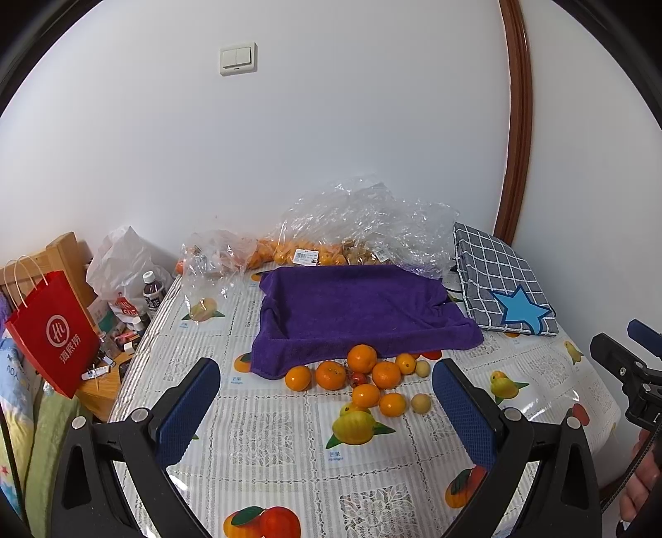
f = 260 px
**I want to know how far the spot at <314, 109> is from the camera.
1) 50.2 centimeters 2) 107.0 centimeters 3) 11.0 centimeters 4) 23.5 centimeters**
1

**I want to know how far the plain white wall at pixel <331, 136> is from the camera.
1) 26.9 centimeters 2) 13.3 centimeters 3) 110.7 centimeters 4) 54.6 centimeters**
4

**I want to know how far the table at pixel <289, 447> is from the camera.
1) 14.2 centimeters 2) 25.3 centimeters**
2

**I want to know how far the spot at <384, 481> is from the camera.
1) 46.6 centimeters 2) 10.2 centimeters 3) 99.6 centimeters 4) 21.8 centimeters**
4

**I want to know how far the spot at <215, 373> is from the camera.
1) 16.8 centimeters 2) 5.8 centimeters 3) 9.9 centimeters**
3

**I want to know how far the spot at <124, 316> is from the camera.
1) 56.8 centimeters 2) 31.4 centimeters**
1

